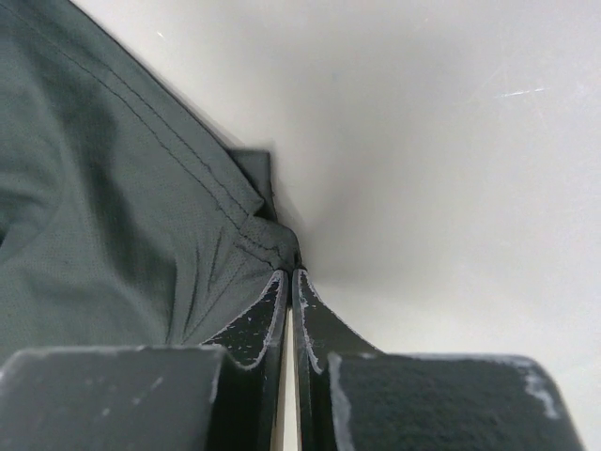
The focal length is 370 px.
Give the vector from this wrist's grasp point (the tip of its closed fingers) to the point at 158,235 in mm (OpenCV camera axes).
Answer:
(-60, -17, 15)

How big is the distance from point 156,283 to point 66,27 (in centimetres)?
11.3

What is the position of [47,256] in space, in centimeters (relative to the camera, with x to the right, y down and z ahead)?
(-12.7, 1.4, 18.3)

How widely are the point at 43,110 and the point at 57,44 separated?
0.091ft

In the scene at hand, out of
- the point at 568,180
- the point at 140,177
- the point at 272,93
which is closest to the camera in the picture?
the point at 568,180

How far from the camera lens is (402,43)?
11.7 cm

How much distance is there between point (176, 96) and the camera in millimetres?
148

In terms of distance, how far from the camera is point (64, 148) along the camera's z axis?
15.6 cm

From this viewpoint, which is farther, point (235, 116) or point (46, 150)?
point (46, 150)

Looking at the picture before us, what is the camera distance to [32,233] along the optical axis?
0.599 feet

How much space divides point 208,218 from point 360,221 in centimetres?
6.3

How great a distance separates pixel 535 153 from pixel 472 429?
112 mm

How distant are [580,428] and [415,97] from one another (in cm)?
13.8

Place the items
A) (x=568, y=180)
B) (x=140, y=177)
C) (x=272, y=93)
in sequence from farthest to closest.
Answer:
(x=140, y=177) → (x=272, y=93) → (x=568, y=180)

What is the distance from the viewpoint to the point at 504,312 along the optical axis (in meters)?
0.133

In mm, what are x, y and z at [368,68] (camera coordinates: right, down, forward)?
(23, -54, 123)

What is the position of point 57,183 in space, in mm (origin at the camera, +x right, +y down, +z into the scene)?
(-113, -21, 169)

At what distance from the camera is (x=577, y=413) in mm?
137

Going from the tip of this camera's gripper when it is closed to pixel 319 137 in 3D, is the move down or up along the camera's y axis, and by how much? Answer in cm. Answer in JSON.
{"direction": "up", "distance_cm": 5.3}

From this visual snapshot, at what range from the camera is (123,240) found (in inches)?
6.53

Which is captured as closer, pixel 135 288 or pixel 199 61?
pixel 199 61

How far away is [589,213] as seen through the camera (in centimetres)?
11.5

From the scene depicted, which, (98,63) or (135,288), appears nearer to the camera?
(98,63)

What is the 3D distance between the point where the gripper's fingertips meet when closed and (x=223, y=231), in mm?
34

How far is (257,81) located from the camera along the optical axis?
13.6 centimetres

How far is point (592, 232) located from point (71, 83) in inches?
7.96

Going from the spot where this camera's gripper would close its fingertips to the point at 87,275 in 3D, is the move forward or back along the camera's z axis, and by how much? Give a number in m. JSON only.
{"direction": "forward", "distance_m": 0.029}
